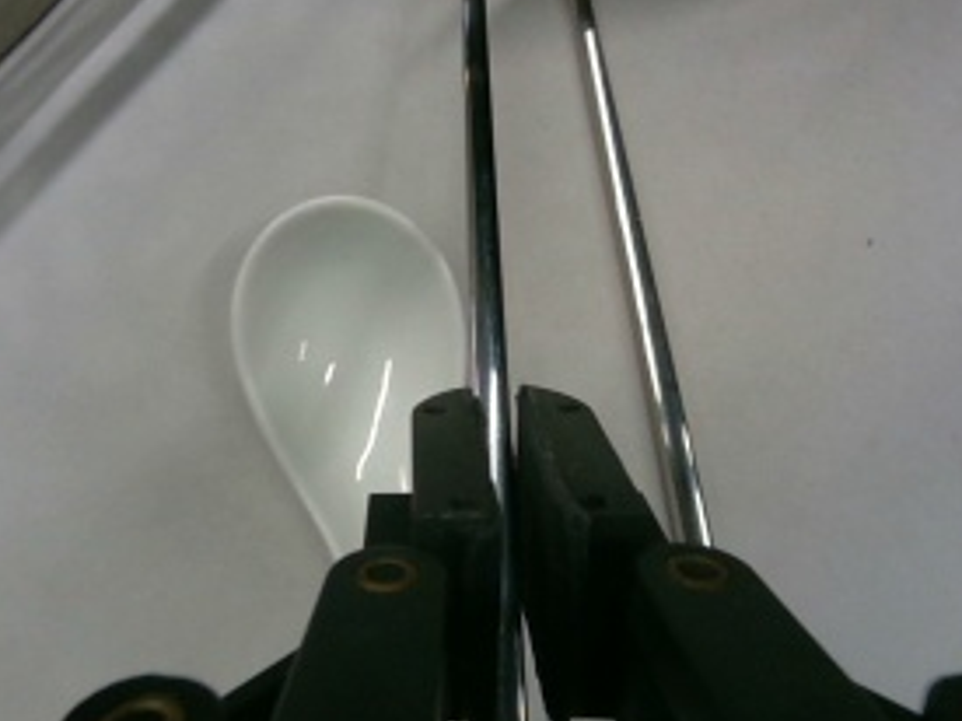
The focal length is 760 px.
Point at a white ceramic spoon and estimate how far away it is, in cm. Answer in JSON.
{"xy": [337, 330], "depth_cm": 15.2}
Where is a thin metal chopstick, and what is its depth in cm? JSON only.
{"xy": [487, 243], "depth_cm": 15.8}
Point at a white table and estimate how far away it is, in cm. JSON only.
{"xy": [921, 330], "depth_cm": 16.0}
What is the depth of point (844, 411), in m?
0.157
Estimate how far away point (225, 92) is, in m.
0.163
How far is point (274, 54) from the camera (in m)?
0.164
